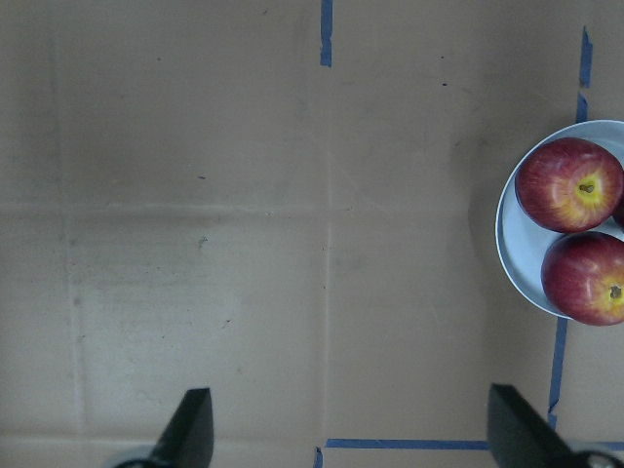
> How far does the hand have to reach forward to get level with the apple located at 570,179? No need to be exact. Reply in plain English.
Approximately 20 cm.
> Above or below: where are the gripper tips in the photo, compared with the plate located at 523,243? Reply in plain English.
The gripper tips appear below the plate located at 523,243 in the photo.
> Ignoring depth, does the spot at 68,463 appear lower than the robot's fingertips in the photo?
Yes.
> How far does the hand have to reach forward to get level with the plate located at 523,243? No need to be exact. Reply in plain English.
Approximately 27 cm.
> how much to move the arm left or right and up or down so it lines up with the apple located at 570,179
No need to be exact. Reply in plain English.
19 cm right and 8 cm up to line up with the apple located at 570,179.
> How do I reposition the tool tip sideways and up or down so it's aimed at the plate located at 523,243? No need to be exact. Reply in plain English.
About 18 cm right and 2 cm up.
